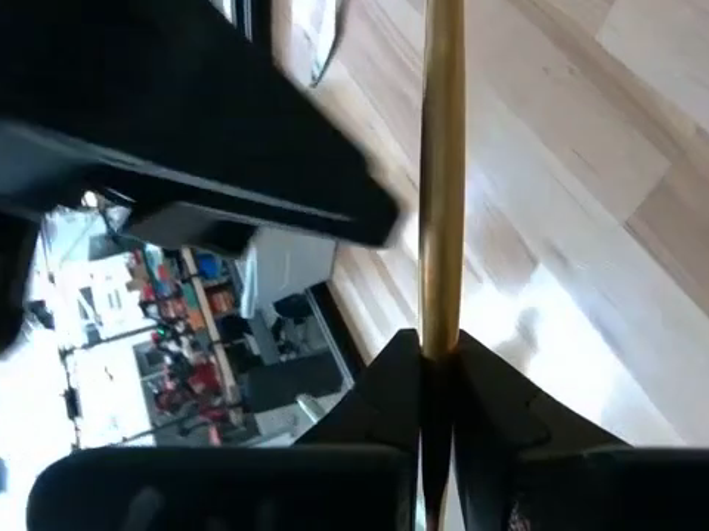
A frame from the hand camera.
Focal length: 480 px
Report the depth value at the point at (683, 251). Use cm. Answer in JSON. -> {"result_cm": 14.6}
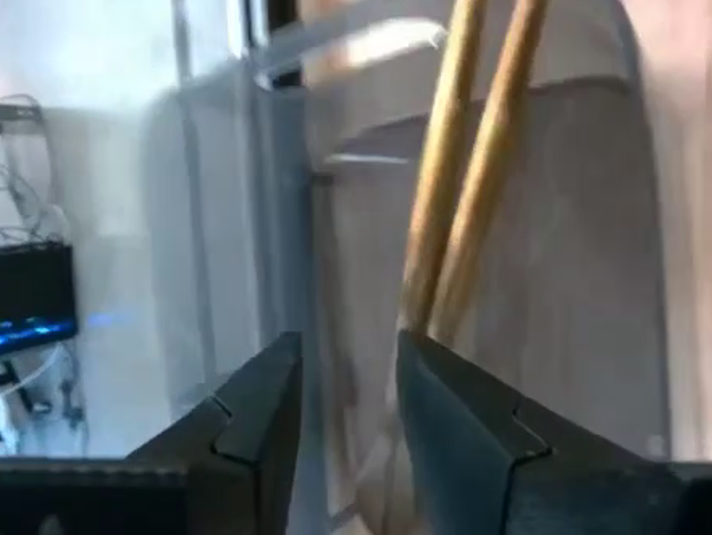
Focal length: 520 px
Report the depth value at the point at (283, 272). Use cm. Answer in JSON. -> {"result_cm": 22.5}
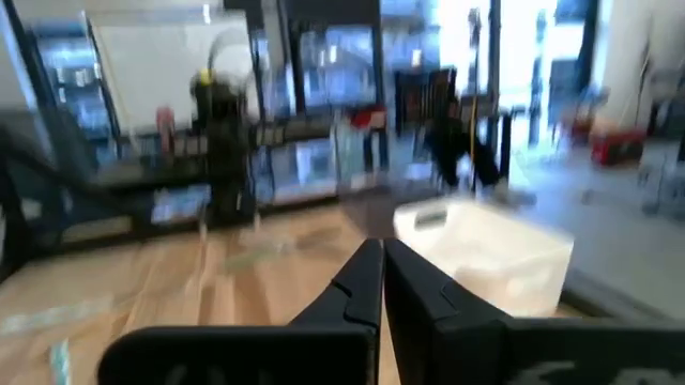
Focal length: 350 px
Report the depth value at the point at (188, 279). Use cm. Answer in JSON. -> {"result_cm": 53.0}
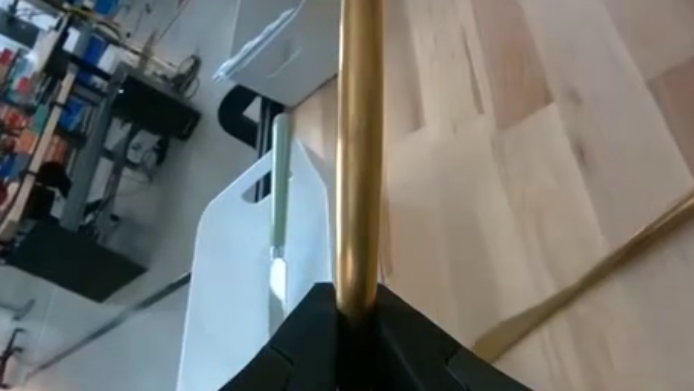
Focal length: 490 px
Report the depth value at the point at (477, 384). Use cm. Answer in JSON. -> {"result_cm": 6.3}
